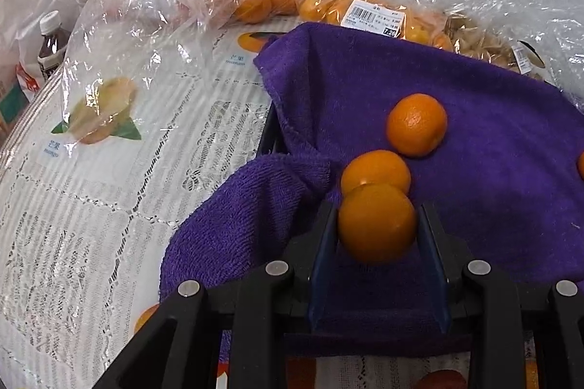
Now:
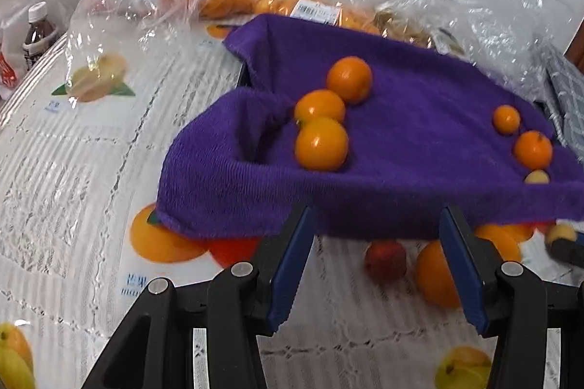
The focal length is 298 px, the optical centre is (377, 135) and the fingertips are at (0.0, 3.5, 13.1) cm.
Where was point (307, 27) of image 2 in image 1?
[362, 41]
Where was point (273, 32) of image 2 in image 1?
[318, 50]
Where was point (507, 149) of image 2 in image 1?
out of view
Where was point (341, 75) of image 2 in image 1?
[406, 121]
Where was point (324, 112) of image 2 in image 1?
[380, 179]
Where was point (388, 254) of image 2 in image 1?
out of view
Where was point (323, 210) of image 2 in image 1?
[370, 343]
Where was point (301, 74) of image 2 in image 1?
[353, 106]
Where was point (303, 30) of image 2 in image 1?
[357, 46]
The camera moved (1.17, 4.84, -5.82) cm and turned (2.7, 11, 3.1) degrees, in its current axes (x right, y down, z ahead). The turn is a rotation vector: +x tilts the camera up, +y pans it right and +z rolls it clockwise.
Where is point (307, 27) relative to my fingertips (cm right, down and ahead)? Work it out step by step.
Match in image 1: (362, 41)
Lens distortion: too large to triangulate
Depth by eye: about 28.5 cm
Right of the camera: about -7.1 cm
Down from the camera: about -11.1 cm
Offset = (right, down, depth) - fingertips = (-7.1, -11.1, 28.5) - (0.0, 3.5, 13.1) = (-7.1, -14.6, 15.4) cm
Would closing now pinch that exact spot? no
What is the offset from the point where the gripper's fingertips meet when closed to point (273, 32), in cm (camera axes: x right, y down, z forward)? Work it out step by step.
Match in image 1: (318, 50)
Lens distortion: too large to triangulate
Depth by eye: about 27.0 cm
Right of the camera: about -10.2 cm
Down from the camera: about -10.2 cm
Offset = (right, down, depth) - fingertips = (-10.2, -10.2, 27.0) - (0.0, 3.5, 13.1) = (-10.2, -13.7, 13.9) cm
Would closing now pinch that exact spot? no
